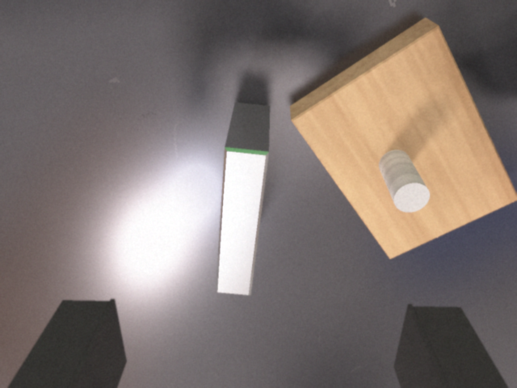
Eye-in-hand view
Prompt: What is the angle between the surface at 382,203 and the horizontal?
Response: 0°

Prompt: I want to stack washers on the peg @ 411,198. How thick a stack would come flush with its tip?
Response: 2.0 centimetres

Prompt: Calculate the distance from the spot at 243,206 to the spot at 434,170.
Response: 6.4 centimetres

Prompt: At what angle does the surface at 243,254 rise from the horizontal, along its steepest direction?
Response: 0°

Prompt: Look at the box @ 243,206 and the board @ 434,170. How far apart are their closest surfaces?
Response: 0.6 centimetres

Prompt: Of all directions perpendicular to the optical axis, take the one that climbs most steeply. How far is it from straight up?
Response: 57°

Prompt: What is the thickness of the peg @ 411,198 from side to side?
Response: 1.0 centimetres

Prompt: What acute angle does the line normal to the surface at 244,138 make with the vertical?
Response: 90°

